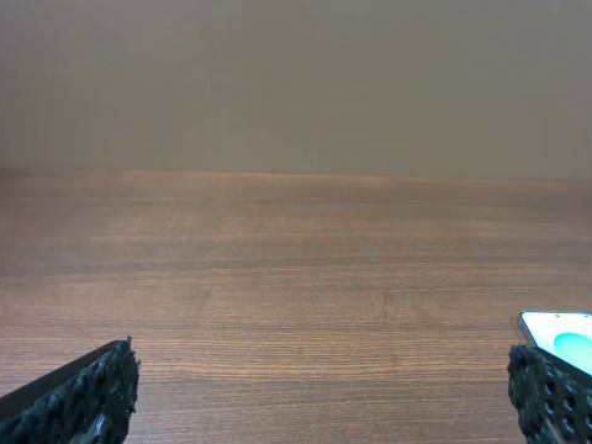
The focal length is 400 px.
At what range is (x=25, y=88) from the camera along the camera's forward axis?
1.909ft

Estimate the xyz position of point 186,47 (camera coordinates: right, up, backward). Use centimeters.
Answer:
(-14.4, 23.3, -54.6)

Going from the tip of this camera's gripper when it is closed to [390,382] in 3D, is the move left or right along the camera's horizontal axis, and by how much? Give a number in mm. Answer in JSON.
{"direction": "right", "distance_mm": 64}

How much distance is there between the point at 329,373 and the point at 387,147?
0.399 m

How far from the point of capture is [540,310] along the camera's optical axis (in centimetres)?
35.9

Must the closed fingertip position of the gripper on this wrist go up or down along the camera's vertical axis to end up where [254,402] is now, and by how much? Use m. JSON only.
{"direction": "down", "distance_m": 0.094}

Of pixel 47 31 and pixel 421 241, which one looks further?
pixel 47 31

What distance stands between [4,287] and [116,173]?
0.268 meters

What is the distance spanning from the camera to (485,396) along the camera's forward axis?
0.282 metres

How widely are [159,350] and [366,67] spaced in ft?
1.445

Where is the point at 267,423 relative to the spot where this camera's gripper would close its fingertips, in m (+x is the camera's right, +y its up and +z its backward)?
(-0.027, -0.102, -0.175)

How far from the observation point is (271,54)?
21.53 inches

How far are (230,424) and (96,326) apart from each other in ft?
0.513

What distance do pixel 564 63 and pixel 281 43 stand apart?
40.2 centimetres

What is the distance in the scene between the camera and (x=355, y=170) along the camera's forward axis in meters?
0.631

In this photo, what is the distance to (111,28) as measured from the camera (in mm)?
538

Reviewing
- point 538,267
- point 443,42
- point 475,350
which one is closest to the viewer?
point 475,350

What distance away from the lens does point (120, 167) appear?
0.639m

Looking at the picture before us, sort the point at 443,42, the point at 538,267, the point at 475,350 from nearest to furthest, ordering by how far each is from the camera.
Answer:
the point at 475,350, the point at 538,267, the point at 443,42

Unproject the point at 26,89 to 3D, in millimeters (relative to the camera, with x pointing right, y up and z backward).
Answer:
(-370, 183, -582)

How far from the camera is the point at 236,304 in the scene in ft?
1.229

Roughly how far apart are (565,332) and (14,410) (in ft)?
1.253

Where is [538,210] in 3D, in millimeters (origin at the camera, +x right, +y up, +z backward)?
(341, 16, -532)

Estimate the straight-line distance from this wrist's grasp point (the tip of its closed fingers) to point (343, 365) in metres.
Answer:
0.232

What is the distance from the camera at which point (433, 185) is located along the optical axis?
1.961ft

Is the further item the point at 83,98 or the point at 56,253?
the point at 83,98

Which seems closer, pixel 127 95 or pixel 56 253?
pixel 56 253
